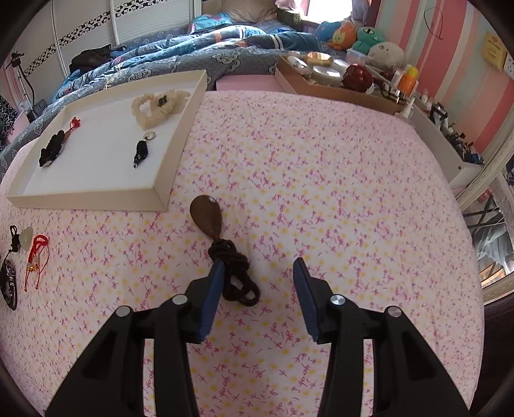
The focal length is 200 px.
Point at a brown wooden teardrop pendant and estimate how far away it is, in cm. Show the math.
Location: (204, 209)
Opposite edges: (195, 224), (221, 211)
Size in pixels = √((221 − 195)² + (224 − 211)²) = 29 px
Physical size ≈ 2.3 cm
Depth = focal length × physical size / size in pixels = 200 × 2.3 / 29 = 15.9 cm
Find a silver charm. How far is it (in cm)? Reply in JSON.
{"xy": [150, 135], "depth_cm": 19.9}
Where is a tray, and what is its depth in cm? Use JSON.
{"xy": [93, 174], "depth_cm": 17.0}
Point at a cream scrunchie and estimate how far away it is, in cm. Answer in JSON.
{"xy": [175, 103], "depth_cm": 21.2}
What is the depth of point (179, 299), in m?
0.075
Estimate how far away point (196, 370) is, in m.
0.097
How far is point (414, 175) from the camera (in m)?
0.208
